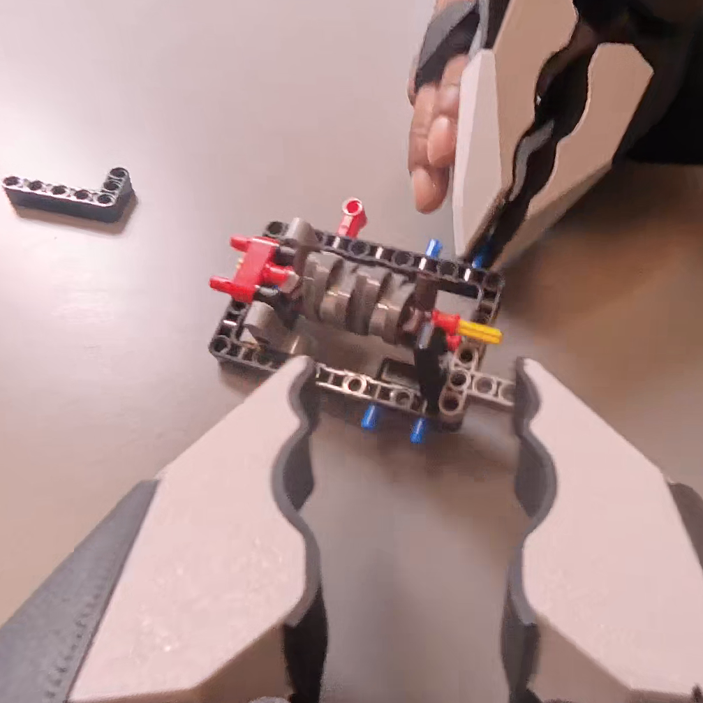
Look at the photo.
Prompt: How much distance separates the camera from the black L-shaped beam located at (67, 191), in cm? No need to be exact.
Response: 23 cm.

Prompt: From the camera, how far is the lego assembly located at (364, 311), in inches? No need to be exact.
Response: 7 in.

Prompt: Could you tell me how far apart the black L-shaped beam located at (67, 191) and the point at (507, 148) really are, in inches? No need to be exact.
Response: 6 in.

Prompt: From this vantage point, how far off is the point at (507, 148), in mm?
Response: 189 mm.

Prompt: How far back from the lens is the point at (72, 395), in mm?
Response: 189 mm.

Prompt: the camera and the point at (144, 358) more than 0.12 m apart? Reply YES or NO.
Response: YES.

